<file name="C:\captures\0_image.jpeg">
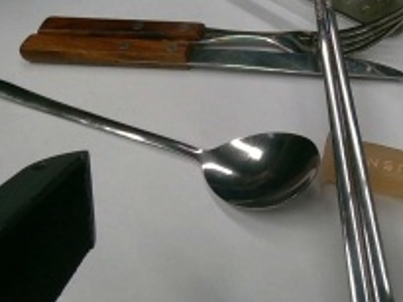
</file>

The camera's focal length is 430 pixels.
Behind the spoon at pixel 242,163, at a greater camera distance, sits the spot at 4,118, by 64mm.
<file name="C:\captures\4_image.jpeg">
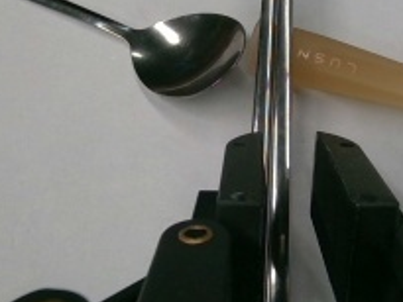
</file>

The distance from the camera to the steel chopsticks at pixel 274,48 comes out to 114mm.
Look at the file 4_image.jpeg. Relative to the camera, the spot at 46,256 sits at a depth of 139mm.
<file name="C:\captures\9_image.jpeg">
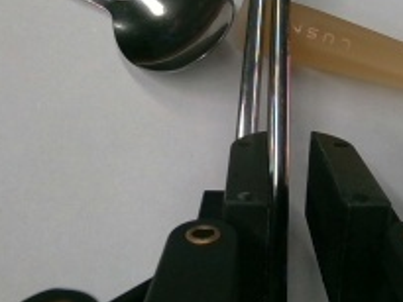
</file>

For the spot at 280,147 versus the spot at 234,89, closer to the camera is the spot at 280,147.
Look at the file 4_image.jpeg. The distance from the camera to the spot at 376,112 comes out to 137mm.
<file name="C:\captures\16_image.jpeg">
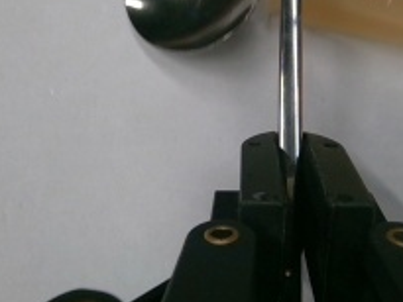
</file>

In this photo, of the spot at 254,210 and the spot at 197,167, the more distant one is the spot at 197,167.
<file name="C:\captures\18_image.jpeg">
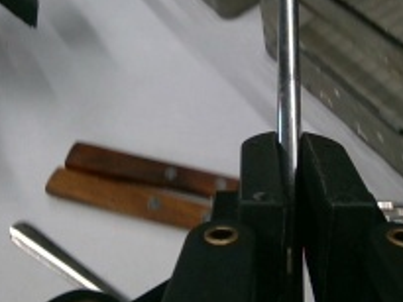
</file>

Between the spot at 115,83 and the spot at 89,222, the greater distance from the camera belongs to the spot at 115,83.
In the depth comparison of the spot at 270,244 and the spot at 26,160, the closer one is the spot at 270,244.
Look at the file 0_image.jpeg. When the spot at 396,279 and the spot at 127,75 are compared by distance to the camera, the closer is the spot at 396,279.
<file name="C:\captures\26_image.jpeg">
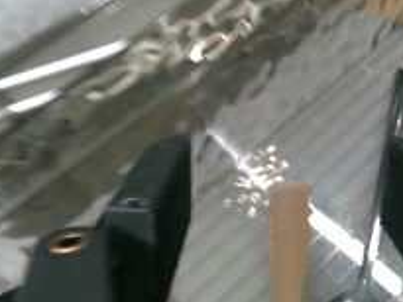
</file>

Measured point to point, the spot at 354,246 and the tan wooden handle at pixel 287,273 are 35mm apart.
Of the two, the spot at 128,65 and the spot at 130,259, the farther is the spot at 128,65.
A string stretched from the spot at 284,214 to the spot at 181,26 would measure 98mm.
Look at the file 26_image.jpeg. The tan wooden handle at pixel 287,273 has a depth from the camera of 181mm.
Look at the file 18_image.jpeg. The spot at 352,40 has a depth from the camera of 170mm.
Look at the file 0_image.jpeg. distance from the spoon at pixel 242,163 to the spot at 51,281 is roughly 92mm
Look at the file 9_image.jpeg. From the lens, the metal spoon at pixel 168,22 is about 131mm away.
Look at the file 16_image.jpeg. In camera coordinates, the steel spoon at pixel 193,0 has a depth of 121mm.
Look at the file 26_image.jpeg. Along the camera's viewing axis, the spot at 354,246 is 190mm out.
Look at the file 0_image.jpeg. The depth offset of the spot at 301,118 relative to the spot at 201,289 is 41mm.
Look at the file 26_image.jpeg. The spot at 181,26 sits 196mm from the camera.
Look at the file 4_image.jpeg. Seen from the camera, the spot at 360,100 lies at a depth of 139mm.
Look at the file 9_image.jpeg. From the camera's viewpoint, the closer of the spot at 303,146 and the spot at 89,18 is the spot at 303,146.
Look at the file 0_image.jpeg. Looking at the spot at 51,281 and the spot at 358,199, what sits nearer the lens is the spot at 51,281.
